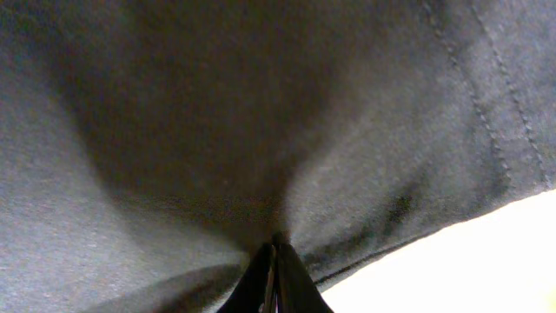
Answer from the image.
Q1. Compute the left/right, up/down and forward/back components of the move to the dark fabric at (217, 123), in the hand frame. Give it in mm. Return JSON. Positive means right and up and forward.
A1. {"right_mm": -13, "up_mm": 51, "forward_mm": -9}

